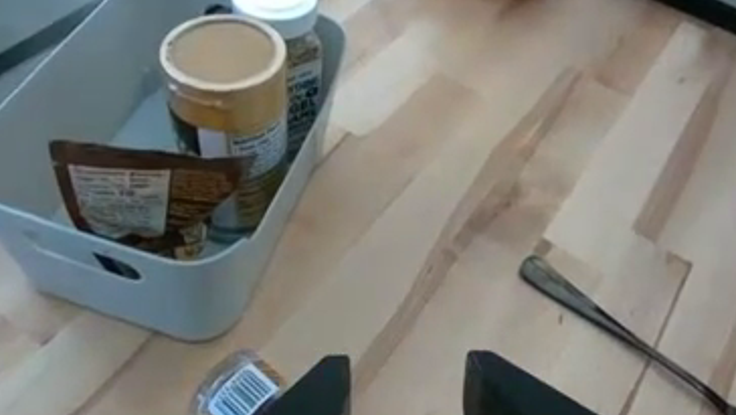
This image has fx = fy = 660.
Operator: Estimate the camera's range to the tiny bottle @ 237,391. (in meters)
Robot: 0.277 meters
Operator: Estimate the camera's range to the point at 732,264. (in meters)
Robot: 0.417 meters
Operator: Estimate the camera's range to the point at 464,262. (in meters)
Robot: 0.391 meters
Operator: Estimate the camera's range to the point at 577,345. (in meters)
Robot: 0.362 meters
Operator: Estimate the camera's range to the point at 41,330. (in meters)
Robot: 0.326 meters
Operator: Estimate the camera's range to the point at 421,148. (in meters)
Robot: 0.449 meters
